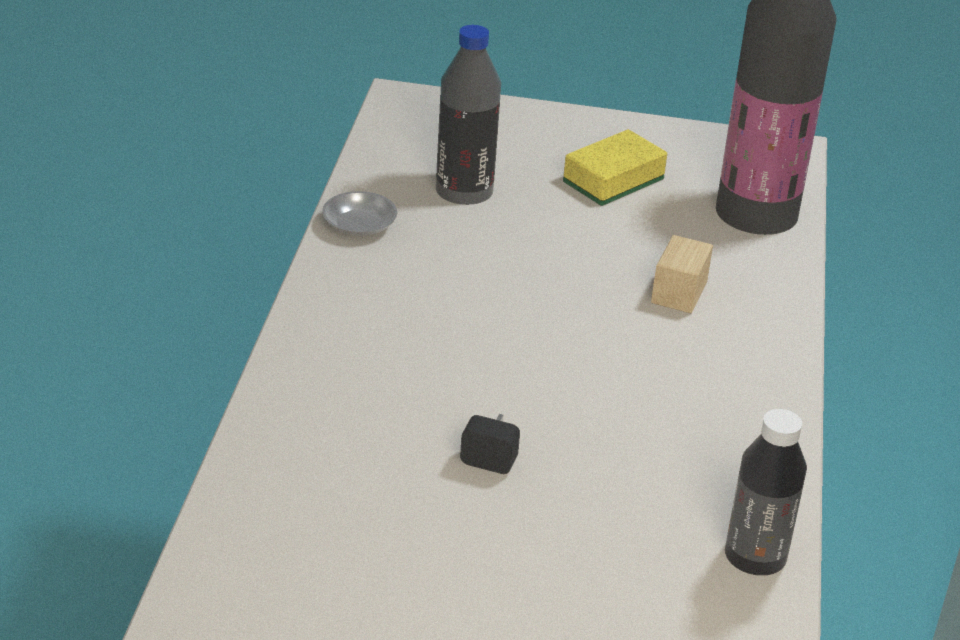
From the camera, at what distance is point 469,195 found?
1.880 metres

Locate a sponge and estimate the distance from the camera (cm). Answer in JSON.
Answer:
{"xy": [614, 167], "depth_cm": 189.7}

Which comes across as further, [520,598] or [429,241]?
[429,241]

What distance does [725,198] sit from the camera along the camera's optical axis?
6.154 ft

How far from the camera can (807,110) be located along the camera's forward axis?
1.794m

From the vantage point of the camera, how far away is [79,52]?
3.765 metres

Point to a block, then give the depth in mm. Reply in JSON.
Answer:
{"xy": [681, 274], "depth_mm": 1728}

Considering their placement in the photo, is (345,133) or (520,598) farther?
(345,133)

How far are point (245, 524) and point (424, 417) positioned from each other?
0.206 m

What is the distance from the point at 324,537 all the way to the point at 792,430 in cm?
38.8

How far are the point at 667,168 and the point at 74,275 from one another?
4.809ft

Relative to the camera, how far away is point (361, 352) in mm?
1670

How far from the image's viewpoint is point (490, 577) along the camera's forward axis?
1.440 metres

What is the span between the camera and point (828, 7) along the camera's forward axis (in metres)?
1.749

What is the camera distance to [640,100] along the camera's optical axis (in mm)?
3738

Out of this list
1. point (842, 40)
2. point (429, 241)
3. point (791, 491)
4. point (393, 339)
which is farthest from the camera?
point (842, 40)

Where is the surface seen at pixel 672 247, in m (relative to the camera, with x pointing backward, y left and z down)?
(-1.757, -0.188, -0.071)

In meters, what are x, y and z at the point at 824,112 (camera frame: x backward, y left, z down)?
(-3.742, -0.718, -0.432)

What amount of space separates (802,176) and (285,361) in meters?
0.579
